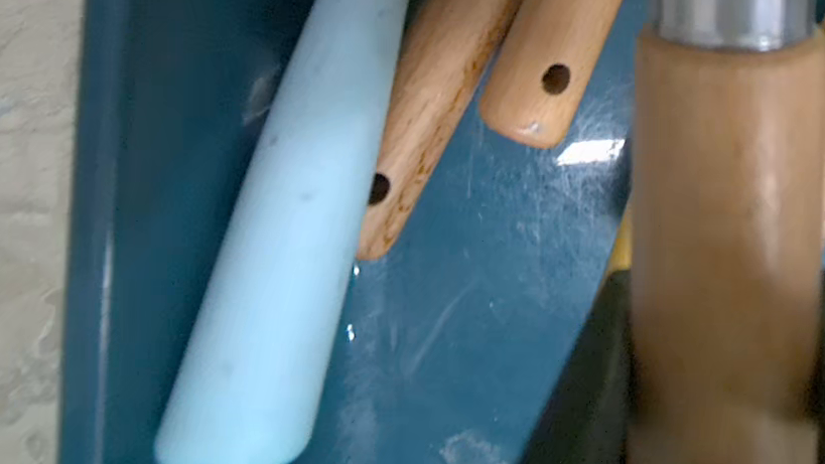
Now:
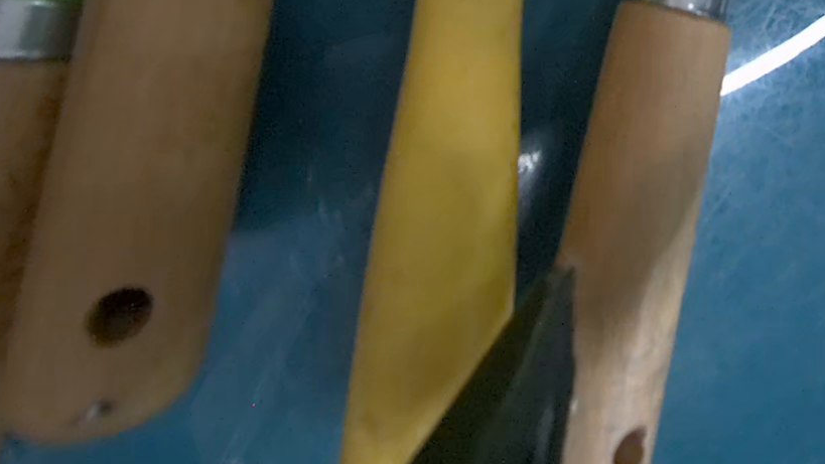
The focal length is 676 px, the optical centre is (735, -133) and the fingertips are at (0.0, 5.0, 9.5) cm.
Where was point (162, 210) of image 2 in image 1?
[585, 28]
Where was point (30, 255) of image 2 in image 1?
[510, 34]
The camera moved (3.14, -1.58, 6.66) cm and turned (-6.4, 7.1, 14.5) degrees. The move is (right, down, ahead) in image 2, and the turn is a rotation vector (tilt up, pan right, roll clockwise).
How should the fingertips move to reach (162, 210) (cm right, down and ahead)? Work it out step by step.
Same point in image 1: (585, 28)
Lens distortion: small
With the camera's turn undone = (585, 28) rotated by (6.4, -7.1, -14.5) degrees = (536, -3)
Parallax in x = 536 − 162 = 374 px
Pixels from centre = 536 − 735 = -199 px
Depth = (focal length × move right − pixels from centre × move ahead) / parallax = (676 × 3.14 − (-199) × 6.66) / 374 = (2122.64 − (-1325.34)) / 374 = 3447.98 / 374 = 9.2 cm
Right of the camera ≈ -7.8 cm
Down from the camera ≈ 4.4 cm
Offset = (right, down, depth) − fingertips = (-7.8, 4.4, 9.2) − (0.0, 5.0, 9.5) = (-7.8, -0.6, -0.3) cm
Would the fingertips close on that exact spot? no
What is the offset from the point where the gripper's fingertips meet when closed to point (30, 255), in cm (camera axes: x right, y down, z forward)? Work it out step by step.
Same point in image 1: (510, 34)
Lens distortion: small
With the camera's turn undone = (510, 34) rotated by (6.4, -7.1, -14.5) degrees = (462, 24)
Parallax in x = 462 − 30 = 432 px
Pixels from centre = 462 − 735 = -273 px
Depth = (focal length × move right − pixels from centre × move ahead) / parallax = (676 × 3.14 − (-273) × 6.66) / 432 = (2122.64 − (-1818.18)) / 432 = 3940.82 / 432 = 9.1 cm
Right of the camera ≈ -9.5 cm
Down from the camera ≈ 4.9 cm
Offset = (right, down, depth) − fingertips = (-9.5, 4.9, 9.1) − (0.0, 5.0, 9.5) = (-9.5, -0.1, -0.4) cm
Would the fingertips close on that exact spot? no
